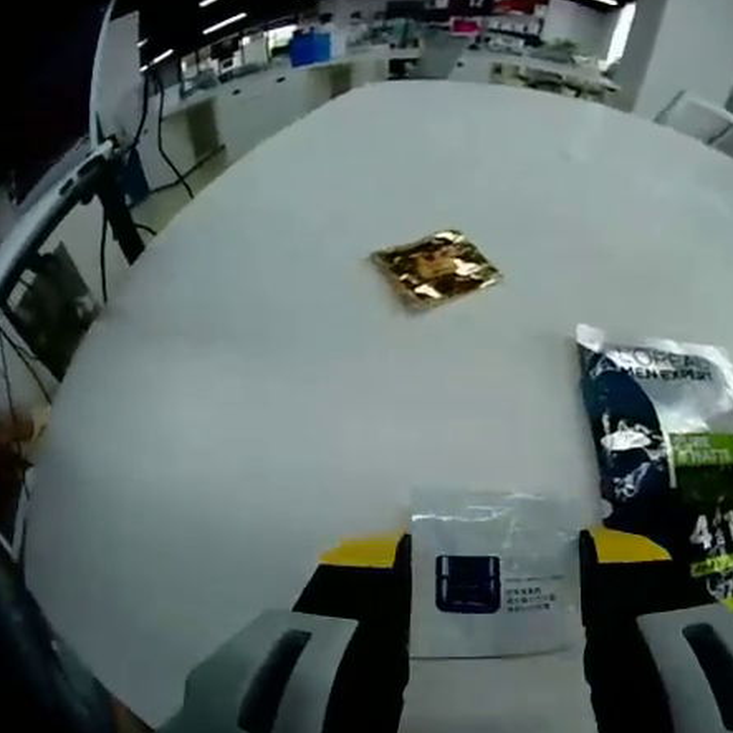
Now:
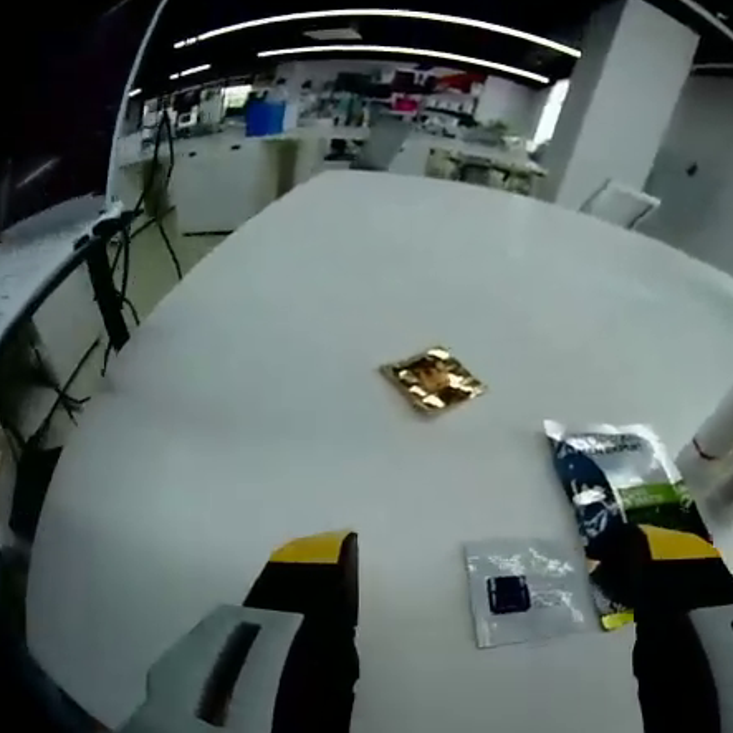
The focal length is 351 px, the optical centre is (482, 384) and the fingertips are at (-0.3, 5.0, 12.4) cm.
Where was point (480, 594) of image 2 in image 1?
[424, 574]
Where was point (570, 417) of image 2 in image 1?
[612, 327]
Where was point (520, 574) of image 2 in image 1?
[492, 554]
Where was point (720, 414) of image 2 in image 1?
out of view
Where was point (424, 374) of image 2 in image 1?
[422, 260]
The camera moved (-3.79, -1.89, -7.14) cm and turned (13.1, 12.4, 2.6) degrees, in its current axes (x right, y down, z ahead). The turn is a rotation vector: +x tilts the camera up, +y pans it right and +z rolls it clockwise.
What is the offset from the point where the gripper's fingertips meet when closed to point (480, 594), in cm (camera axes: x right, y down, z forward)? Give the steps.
Same point in image 1: (424, 574)
Lens distortion: large, but it mostly cancels out here
Corrected for the turn = (424, 574) rotated by (-13.1, -12.4, -2.6) degrees = (336, 719)
Disparity in x = 336 − 480 = -144 px
Pixels from centre = 336 − 482 = -146 px
Depth = (focal length × move right − pixels from centre × move ahead) ÷ disparity = (351 × (-3.79) − (-146) × (-7.14)) ÷ (-144) = (-1330.29 − 1042.44) ÷ (-144) = -2372.73 ÷ (-144) = 16.5 cm
Right of the camera ≈ -0.1 cm
Down from the camera ≈ 11.3 cm
Offset = (right, down, depth) − fingertips = (-0.1, 11.3, 16.5) − (-0.3, 5.0, 12.4) = (0.2, 6.3, 4.1) cm
Between the fingers? no
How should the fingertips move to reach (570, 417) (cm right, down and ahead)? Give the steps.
Same point in image 1: (612, 327)
Lens distortion: too large to triangulate
Depth ≈ 28.4 cm
Right of the camera = (x − centre x) × depth ÷ focal length = (570 − 482) × 28.4 ÷ 351 = 7.1 cm
Down from the camera = (y − centre y) × depth ÷ focal length = (417 − 384) × 28.4 ÷ 351 = 2.7 cm
Offset = (right, down, depth) − fingertips = (7.1, 2.7, 28.4) − (-0.3, 5.0, 12.4) = (7.4, -2.3, 16.0) cm
Between the fingers? no
